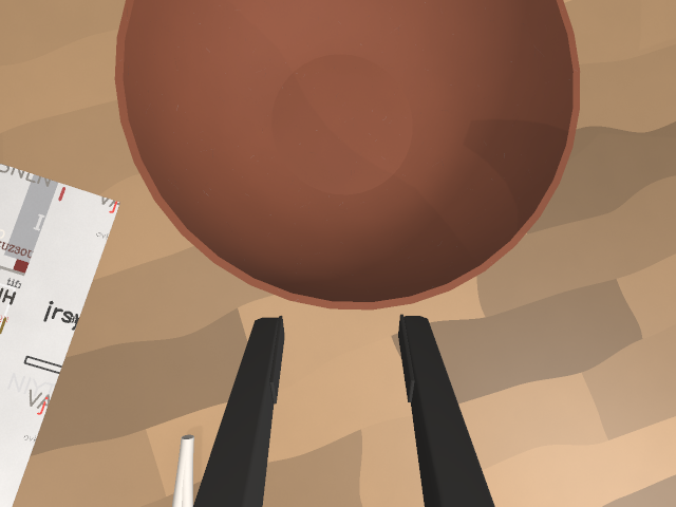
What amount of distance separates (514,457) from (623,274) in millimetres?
119

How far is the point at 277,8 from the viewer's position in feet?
0.735

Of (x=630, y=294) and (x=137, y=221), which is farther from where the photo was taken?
(x=630, y=294)

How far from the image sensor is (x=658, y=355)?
0.253 metres

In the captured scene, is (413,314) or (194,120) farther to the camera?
(413,314)

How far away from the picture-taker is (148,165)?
0.564 ft

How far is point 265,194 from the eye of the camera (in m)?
0.226

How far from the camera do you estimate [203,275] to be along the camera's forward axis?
0.232 meters

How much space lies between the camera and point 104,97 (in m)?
0.231

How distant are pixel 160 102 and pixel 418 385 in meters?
0.160

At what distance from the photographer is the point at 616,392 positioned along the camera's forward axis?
0.250 m

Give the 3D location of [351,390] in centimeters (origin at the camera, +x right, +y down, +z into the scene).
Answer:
(0.7, 7.2, 23.7)

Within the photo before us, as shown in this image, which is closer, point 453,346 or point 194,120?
point 194,120

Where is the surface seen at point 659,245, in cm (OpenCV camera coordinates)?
(18.3, -0.5, 25.6)

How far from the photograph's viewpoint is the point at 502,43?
214 millimetres

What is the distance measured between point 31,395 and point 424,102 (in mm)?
250

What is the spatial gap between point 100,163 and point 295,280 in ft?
0.411

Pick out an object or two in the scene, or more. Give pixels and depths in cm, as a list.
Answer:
- bowl (350,135): 23.8 cm
